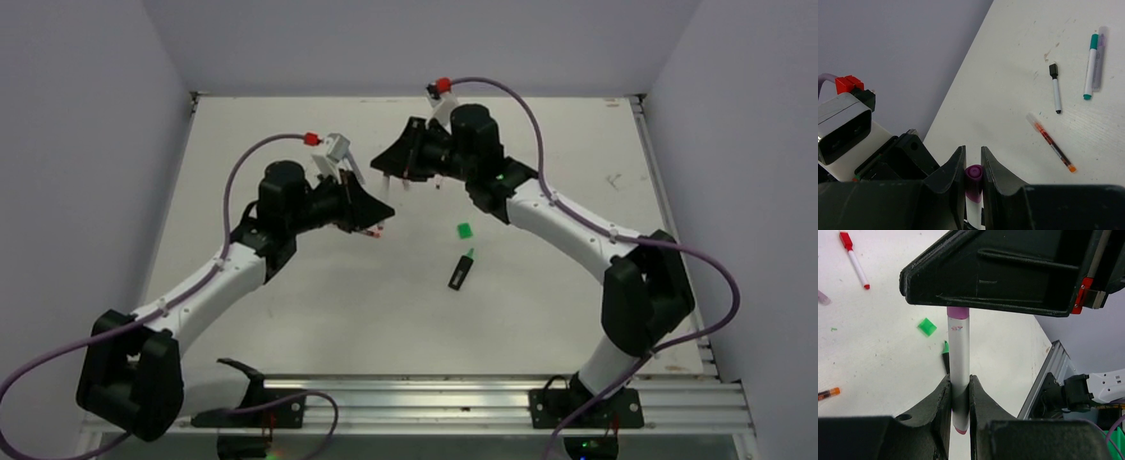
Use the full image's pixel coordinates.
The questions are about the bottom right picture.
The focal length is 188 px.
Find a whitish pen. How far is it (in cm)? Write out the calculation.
Location: (959, 350)
Opposite edges: (949, 370), (969, 370)
Size in pixels = 969 − 949 = 20 px
True size ≈ 1.2 cm
Distance from the camera = focal length × true size / size in pixels = 188 × 1.2 / 20 = 11.3 cm
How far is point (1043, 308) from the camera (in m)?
0.098
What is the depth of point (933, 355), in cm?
37.4
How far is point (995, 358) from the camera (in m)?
0.492
